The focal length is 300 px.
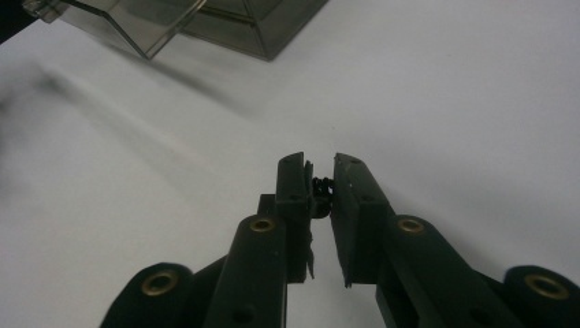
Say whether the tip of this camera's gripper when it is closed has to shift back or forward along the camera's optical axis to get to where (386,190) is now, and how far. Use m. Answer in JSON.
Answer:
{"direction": "forward", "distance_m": 0.053}

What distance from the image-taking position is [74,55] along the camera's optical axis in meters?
0.329

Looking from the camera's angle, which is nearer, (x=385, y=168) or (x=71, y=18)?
(x=385, y=168)

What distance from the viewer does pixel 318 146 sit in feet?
0.626

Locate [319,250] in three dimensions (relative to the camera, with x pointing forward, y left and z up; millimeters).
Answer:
(157, -16, -46)

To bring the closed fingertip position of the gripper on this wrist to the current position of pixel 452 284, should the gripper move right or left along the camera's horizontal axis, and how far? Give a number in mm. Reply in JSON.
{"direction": "right", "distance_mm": 20}

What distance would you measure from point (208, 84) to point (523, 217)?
22.8 centimetres

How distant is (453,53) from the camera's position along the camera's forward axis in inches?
8.00

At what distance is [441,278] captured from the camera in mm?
54

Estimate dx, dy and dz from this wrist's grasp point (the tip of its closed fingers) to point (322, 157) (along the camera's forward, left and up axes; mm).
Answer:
(73, -12, 10)

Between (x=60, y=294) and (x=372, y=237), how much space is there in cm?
20.2

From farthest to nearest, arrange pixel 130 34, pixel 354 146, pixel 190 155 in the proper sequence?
pixel 190 155, pixel 354 146, pixel 130 34

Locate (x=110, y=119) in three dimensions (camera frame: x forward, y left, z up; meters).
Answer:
(0.255, 0.155, 0.038)

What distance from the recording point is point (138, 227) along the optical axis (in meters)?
0.192

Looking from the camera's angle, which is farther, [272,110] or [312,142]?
[272,110]

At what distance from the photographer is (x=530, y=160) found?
0.155 meters

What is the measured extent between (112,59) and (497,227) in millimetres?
355

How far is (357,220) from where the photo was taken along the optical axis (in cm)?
7.2

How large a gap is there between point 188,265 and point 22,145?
8.62 inches

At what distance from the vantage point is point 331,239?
158 mm

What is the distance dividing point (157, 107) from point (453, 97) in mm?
222

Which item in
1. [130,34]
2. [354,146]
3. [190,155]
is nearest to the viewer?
[130,34]

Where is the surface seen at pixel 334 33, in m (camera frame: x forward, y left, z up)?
(0.243, -0.037, 0.107)

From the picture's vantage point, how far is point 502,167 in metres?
0.156

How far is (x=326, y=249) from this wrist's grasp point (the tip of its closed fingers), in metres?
0.059

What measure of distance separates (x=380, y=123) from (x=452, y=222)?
0.072 meters

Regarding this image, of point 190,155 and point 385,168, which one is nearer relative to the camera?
point 385,168
